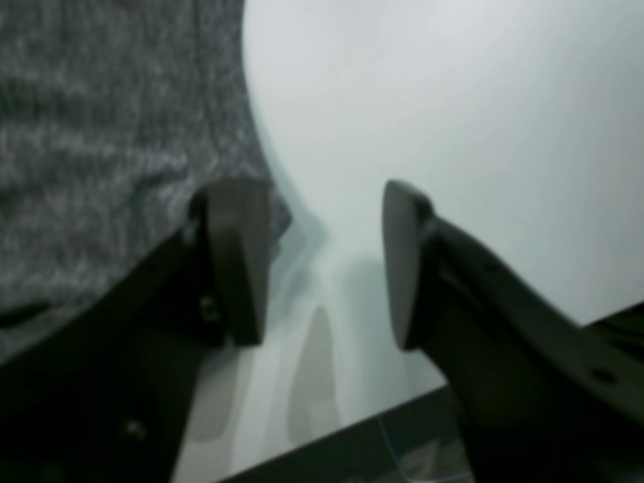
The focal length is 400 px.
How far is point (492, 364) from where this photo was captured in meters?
0.07

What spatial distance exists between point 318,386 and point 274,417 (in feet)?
0.07

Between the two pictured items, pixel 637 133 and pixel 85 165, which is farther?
pixel 637 133

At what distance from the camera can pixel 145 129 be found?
0.15m

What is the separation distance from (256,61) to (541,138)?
144 millimetres

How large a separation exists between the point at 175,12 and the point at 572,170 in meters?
0.20

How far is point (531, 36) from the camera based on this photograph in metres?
0.20

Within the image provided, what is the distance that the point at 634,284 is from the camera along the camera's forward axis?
0.21 metres

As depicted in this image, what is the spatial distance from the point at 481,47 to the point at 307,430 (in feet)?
0.64

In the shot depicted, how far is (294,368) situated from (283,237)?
0.06 m

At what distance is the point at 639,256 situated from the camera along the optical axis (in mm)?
213

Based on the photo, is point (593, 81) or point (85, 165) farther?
point (593, 81)

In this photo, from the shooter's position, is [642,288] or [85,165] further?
[642,288]

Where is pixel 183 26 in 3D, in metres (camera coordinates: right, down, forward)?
(-0.056, -0.087, 0.160)

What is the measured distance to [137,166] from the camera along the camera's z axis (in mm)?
151

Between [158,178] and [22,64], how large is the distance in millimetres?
63

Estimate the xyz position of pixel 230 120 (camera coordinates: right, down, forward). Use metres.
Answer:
(-0.037, -0.049, 0.161)

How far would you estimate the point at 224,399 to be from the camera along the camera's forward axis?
15.7 centimetres

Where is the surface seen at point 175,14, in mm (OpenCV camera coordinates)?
(-59, -91, 160)

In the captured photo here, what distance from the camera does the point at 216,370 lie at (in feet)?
0.52

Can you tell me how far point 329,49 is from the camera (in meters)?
0.17
